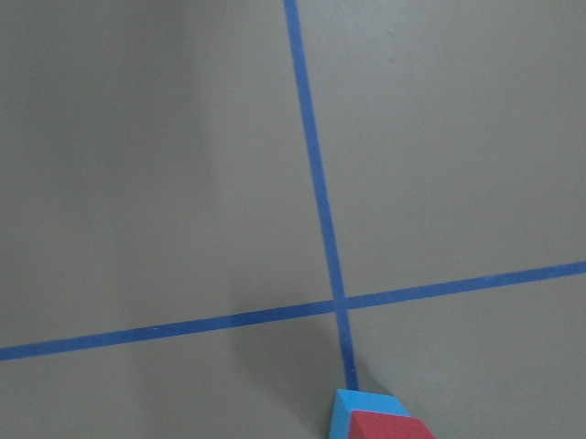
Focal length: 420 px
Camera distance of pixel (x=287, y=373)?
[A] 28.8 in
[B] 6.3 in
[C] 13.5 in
C
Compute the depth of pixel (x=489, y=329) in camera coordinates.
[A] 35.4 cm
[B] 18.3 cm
A
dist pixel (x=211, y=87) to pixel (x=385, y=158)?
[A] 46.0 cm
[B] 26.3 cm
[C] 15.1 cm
C
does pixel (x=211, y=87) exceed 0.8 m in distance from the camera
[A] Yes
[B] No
B
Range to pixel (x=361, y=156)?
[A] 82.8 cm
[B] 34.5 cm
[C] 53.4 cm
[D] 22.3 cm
B
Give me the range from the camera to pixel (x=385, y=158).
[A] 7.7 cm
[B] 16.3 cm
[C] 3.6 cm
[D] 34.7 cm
D
